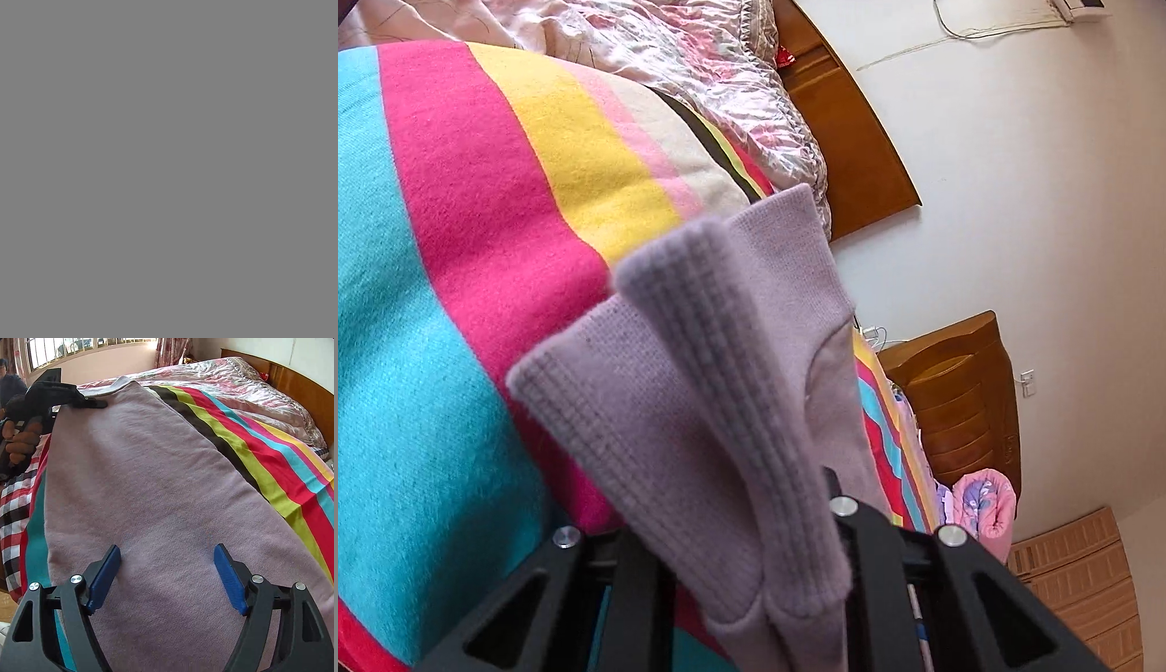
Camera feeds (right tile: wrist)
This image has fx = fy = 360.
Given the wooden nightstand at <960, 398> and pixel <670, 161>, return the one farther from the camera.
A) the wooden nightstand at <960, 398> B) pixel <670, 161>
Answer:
A) the wooden nightstand at <960, 398>
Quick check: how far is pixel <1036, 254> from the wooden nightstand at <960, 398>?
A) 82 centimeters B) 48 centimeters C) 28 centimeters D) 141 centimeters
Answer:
A) 82 centimeters
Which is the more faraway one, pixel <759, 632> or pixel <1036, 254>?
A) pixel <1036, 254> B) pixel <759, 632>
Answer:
A) pixel <1036, 254>
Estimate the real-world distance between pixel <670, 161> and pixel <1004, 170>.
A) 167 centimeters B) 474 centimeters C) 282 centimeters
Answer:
A) 167 centimeters
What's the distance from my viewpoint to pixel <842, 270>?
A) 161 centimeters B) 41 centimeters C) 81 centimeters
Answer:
A) 161 centimeters
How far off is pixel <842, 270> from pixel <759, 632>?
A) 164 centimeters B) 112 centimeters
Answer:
A) 164 centimeters
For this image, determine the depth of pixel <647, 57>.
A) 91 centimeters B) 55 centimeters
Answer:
B) 55 centimeters
